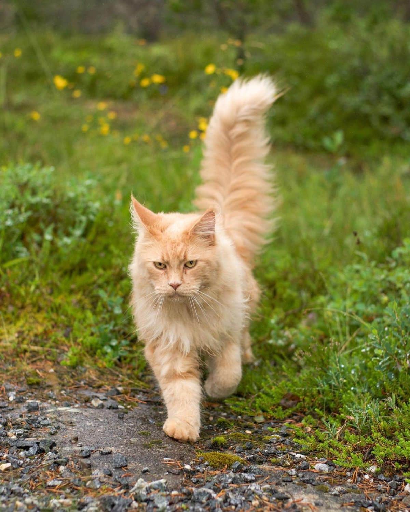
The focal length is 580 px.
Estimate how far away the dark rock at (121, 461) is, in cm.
280.1
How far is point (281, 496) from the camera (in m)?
2.590
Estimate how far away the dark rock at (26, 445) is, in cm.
288.5
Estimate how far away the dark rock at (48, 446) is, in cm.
287.9
